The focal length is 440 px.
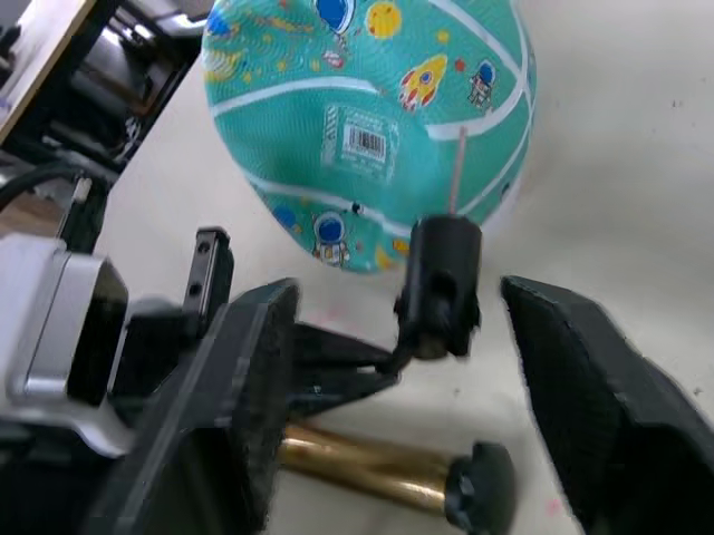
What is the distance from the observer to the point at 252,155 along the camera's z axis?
0.227 meters

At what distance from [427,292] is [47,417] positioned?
0.117 m

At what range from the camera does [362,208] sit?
0.220 metres

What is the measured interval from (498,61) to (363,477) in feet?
0.647

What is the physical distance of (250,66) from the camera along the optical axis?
0.665ft

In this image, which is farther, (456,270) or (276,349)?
(456,270)

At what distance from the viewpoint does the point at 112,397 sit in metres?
0.150

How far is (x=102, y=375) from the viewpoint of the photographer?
0.438 ft

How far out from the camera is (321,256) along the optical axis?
0.243 meters

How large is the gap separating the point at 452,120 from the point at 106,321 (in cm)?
14.4

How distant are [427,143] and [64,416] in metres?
0.160

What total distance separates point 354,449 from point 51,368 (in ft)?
0.486

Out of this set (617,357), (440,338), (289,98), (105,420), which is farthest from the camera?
(289,98)

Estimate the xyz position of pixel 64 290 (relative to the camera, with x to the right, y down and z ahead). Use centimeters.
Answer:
(-7.9, 0.7, 11.7)

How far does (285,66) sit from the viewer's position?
0.196 metres

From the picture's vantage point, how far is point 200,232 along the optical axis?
18.8cm

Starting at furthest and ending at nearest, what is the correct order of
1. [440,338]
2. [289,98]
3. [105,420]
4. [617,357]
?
[289,98]
[105,420]
[440,338]
[617,357]

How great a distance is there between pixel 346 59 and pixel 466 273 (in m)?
0.116

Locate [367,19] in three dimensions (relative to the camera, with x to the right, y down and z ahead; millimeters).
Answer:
(5, -92, 163)

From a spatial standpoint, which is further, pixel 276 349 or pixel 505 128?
pixel 505 128

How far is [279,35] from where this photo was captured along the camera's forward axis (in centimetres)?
18.8

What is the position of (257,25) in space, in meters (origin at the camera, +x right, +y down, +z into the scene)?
(-0.042, -0.105, 0.190)

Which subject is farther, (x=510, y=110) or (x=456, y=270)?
(x=510, y=110)
